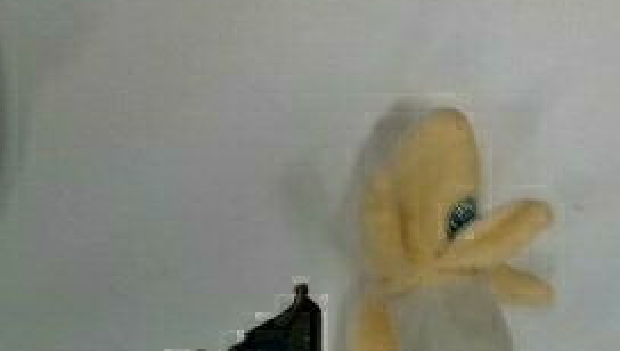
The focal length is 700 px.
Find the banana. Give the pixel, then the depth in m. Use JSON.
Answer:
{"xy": [429, 256], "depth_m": 0.271}

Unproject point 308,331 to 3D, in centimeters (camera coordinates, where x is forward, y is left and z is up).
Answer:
(13.8, 0.0, -3.1)

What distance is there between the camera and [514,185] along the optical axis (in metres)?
0.296

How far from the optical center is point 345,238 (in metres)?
0.301

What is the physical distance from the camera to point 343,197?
11.91 inches

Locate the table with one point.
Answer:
(140, 158)

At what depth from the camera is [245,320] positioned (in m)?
0.304

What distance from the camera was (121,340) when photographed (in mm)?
309

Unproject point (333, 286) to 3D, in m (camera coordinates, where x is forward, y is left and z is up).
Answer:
(0.301, -0.010, -0.047)

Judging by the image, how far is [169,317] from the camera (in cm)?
30.8

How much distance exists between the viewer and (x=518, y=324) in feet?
0.958

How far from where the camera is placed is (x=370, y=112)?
30.4 cm
